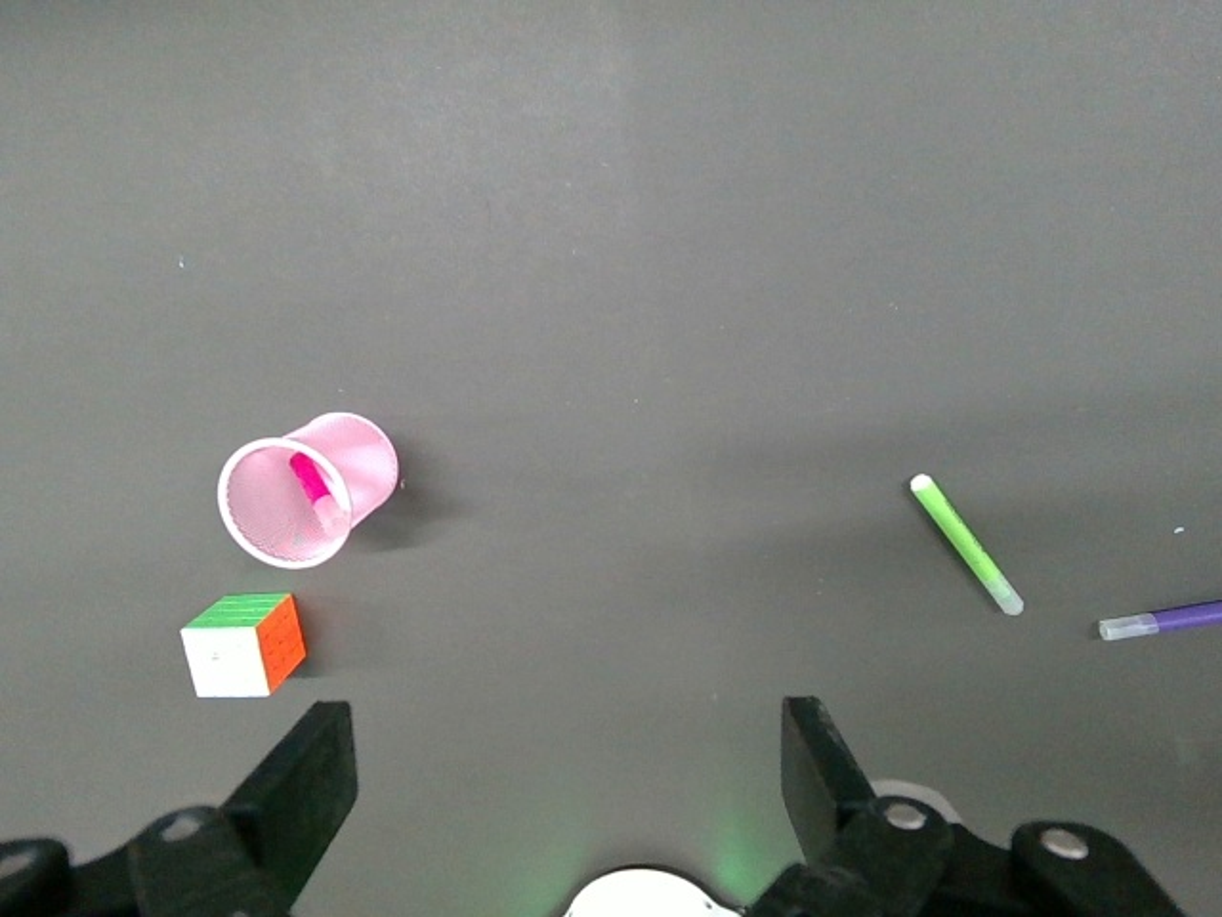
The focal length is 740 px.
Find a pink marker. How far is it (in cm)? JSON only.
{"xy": [333, 520], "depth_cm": 52.4}
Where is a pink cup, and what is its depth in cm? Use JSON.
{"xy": [298, 488], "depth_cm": 55.8}
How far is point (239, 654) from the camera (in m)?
0.563
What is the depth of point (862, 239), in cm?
49.4
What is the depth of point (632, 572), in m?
0.578
